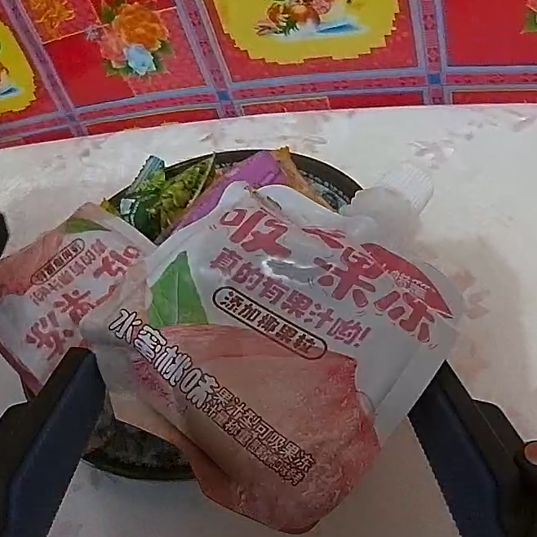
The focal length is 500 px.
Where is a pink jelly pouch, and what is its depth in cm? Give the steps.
Position in the image: (262, 335)
Opposite edges: (179, 445), (365, 247)
Apparent size = √((365 − 179)² + (445 − 247)²) = 272 px
Real size ≈ 6.0 cm
Distance from the camera = focal length × real size ÷ apparent size = 500 × 6.0 ÷ 272 = 11.0 cm
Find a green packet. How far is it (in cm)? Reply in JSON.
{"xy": [153, 201], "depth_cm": 23.0}
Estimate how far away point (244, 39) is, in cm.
31.3
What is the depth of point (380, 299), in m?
0.105
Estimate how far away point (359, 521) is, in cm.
14.2
